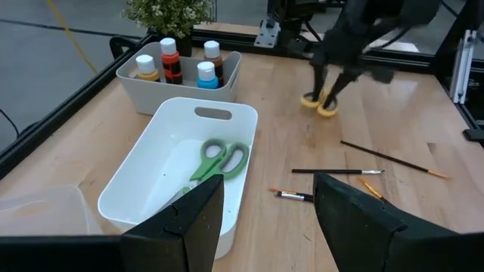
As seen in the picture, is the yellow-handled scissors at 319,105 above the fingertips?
Yes.

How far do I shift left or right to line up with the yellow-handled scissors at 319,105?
Centering the tool tip on the yellow-handled scissors at 319,105 calls for a sideways translation of 5in to the right.

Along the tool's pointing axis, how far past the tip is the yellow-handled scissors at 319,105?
Moving straight along its axis, the tool tip reaches the level of the yellow-handled scissors at 319,105 after 14in.

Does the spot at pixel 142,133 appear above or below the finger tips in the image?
In the image, the spot at pixel 142,133 is above the finger tips.

